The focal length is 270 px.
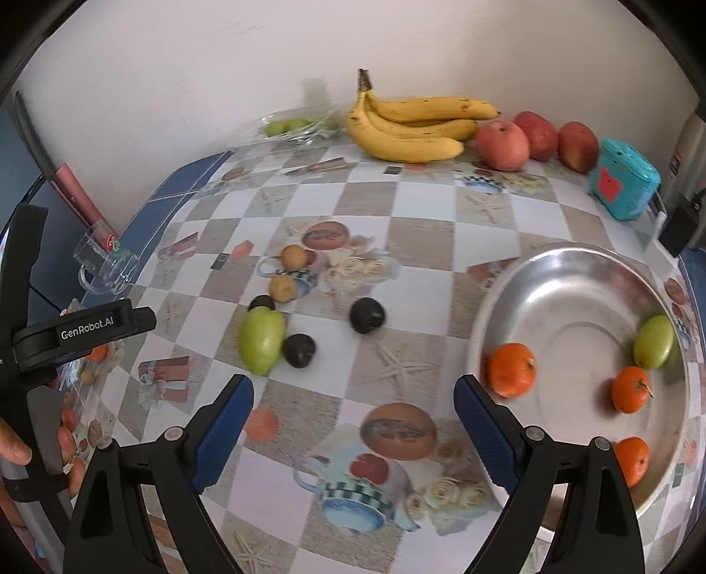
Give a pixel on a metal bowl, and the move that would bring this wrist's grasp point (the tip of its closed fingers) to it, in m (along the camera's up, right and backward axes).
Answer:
[574, 283], offset (0.054, 0.196, -0.050)

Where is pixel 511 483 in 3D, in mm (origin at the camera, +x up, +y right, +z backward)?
(-53, 47, -56)

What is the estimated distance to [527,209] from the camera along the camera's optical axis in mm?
238

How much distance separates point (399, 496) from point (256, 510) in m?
0.107

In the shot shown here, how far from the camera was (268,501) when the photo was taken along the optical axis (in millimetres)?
153

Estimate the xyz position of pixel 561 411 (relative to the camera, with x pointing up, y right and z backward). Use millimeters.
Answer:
(-79, 152, -142)

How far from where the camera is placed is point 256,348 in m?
0.189

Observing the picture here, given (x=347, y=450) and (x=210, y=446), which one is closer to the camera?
(x=210, y=446)

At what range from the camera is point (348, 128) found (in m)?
0.328

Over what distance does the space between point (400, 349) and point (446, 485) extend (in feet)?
0.347

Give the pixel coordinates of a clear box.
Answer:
[287, 127]

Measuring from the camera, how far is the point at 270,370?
0.695ft

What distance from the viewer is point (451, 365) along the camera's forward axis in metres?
0.183

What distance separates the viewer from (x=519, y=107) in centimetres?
28.7

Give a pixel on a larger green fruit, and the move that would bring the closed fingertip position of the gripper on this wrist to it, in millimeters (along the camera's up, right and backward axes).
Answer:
(261, 339), offset (10, -67, -61)

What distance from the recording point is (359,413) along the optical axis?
0.180 meters

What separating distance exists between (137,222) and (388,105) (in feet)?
1.932

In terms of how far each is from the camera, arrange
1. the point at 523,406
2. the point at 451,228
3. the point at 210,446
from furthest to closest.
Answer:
the point at 451,228 → the point at 523,406 → the point at 210,446

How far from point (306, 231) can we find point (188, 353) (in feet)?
0.598

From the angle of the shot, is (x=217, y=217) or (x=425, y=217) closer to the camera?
(x=425, y=217)
